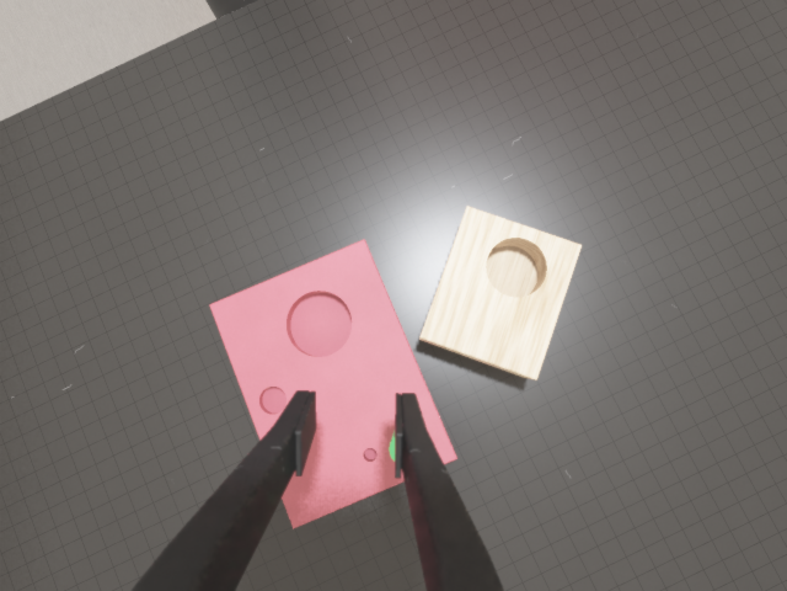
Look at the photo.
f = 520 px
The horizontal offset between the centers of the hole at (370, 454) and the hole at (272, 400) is 50 millimeters.
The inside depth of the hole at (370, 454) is 6 millimeters.
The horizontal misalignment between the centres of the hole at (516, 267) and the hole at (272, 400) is 123 millimeters.
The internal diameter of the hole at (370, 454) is 6 millimeters.
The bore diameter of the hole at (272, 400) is 13 millimeters.
